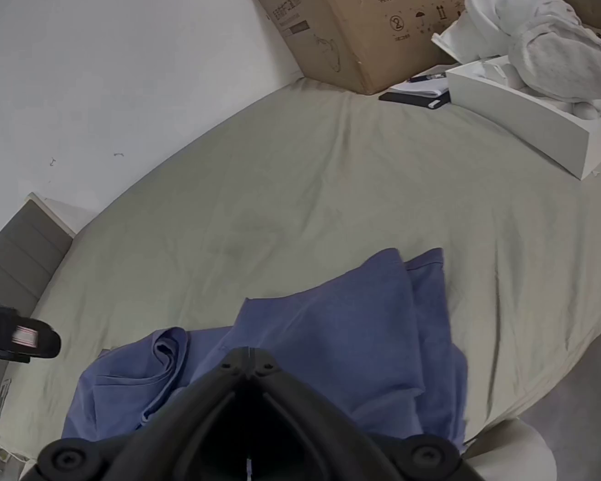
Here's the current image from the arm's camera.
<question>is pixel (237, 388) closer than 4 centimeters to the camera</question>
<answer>no</answer>
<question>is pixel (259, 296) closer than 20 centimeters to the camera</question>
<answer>no</answer>
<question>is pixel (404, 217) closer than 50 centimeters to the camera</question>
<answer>yes</answer>
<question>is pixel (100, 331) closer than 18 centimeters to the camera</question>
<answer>no</answer>
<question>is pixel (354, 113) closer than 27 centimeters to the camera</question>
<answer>no</answer>
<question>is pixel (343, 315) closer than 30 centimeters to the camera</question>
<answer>yes</answer>
